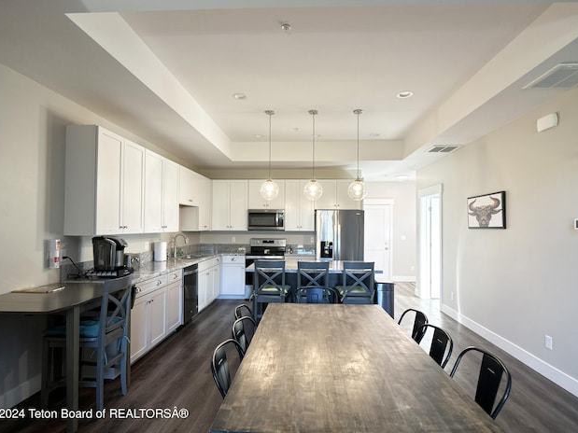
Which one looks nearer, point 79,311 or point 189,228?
point 79,311

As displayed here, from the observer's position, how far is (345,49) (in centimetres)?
271

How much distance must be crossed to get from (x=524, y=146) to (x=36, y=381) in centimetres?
513

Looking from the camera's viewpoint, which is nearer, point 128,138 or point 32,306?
point 32,306

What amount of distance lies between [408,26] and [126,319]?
3.27m

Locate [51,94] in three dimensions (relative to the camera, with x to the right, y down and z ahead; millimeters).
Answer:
(-2130, -1094, 2791)

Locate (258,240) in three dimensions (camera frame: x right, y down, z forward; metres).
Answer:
(-0.65, 0.50, 6.52)

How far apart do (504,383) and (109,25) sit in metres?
4.33

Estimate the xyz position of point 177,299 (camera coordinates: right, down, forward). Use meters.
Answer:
(-1.45, 1.08, 4.06)

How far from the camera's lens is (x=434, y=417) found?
115 cm

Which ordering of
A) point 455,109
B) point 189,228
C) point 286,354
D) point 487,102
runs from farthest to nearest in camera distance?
point 189,228
point 455,109
point 487,102
point 286,354

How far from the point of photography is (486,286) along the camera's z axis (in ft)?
13.2

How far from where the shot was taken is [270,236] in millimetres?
6604

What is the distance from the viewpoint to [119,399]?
2.53 metres

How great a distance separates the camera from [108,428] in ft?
7.14

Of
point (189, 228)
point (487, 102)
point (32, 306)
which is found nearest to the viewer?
point (32, 306)

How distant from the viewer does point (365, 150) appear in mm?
5686

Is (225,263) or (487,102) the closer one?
(487,102)

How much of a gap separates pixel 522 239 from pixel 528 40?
199 cm

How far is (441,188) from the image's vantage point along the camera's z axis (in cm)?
532

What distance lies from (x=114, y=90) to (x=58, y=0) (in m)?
1.13

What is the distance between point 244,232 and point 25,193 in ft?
14.2

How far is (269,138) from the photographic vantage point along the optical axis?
5.54 m
